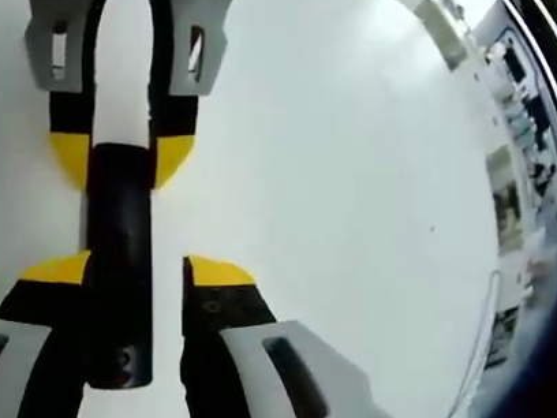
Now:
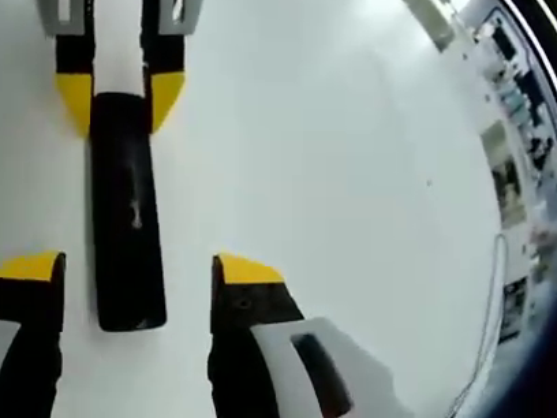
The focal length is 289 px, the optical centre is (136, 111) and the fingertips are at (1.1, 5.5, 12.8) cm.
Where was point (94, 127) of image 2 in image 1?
[92, 182]
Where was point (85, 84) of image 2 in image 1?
[82, 142]
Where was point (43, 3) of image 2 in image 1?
[34, 56]
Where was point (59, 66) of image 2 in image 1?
[53, 124]
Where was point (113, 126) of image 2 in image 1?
[112, 184]
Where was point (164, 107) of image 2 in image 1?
[169, 167]
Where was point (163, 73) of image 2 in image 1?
[170, 136]
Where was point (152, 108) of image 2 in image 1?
[156, 168]
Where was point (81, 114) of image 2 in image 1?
[77, 170]
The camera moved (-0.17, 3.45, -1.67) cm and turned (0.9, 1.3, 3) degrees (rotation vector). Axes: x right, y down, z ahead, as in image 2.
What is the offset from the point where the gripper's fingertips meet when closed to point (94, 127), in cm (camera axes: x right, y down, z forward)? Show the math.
Same point in image 1: (92, 182)
Lens distortion: small
Corrected for the turn = (92, 182) rotated by (-0.9, -1.3, -3) degrees = (89, 189)
Parallax in y = 189 - 127 = 62 px
Pixels from centre = 189 - 111 = 78 px
Depth = (focal length * move down - pixels from centre * move ahead) / parallax = (289 * 3.45 - 78 * (-1.67)) / 62 = (997.05 - (-130.26)) / 62 = 1127.31 / 62 = 18.2 cm
Right of the camera = (x - centre x) * depth / focal length = (94 - 136) * 18.2 / 289 = -2.6 cm
Down from the camera = (y - centre y) * depth / focal length = (127 - 111) * 18.2 / 289 = 1.0 cm
Offset = (right, down, depth) - fingertips = (-2.6, 1.0, 18.2) - (1.1, 5.5, 12.8) = (-3.7, -4.5, 5.4) cm
Between the fingers? no
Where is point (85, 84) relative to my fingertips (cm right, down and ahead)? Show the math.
Same point in image 1: (82, 142)
Lens distortion: small
Corrected for the turn = (82, 142) rotated by (-0.9, -1.3, -3) degrees = (77, 150)
Parallax in y = 150 - 84 = 66 px
Pixels from centre = 150 - 111 = 39 px
Depth = (focal length * move down - pixels from centre * move ahead) / parallax = (289 * 3.45 - 39 * (-1.67)) / 66 = (997.05 - (-65.13)) / 66 = 1062.18 / 66 = 16.1 cm
Right of the camera = (x - centre x) * depth / focal length = (85 - 136) * 16.1 / 289 = -2.8 cm
Down from the camera = (y - centre y) * depth / focal length = (84 - 111) * 16.1 / 289 = -1.5 cm
Offset = (right, down, depth) - fingertips = (-2.8, -1.5, 16.1) - (1.1, 5.5, 12.8) = (-3.9, -7.0, 3.3) cm
Between the fingers? no
